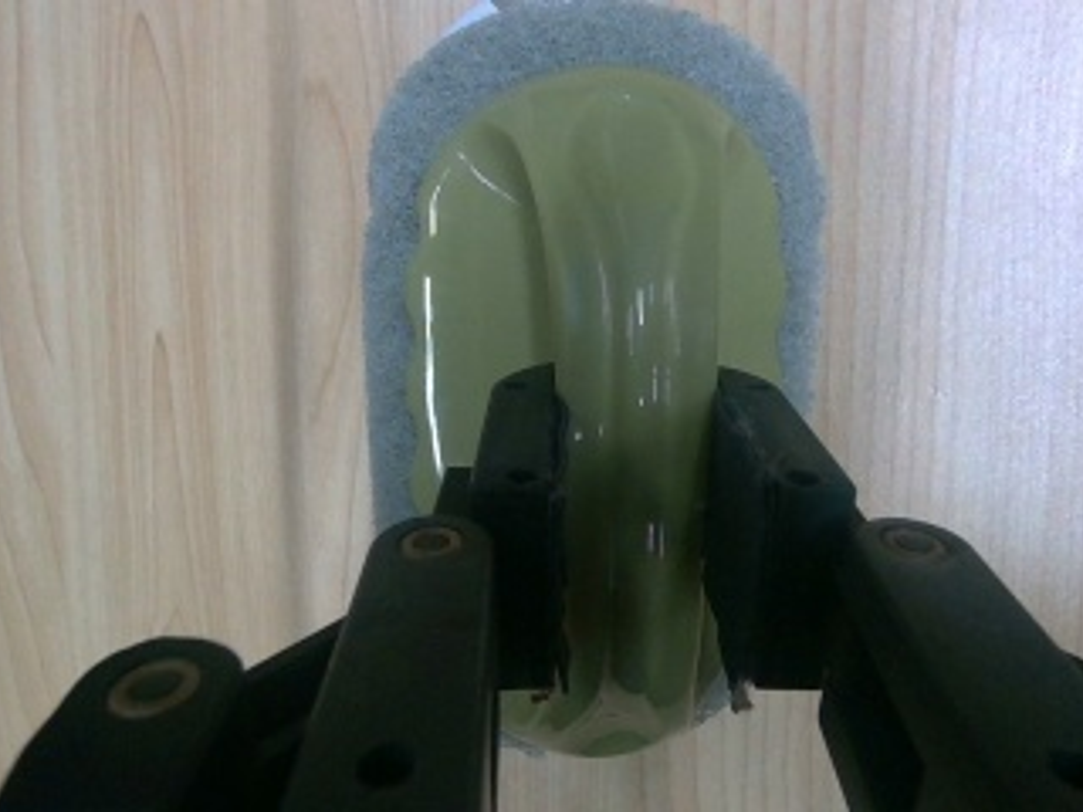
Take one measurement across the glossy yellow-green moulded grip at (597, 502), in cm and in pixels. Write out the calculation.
True span ≈ 9.7 cm
Endpoints: (597, 69), (597, 752)
Span in pixels = 752 − 69 = 683 px
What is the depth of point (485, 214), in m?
0.111
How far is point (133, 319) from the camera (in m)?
0.236
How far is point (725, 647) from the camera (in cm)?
8.8
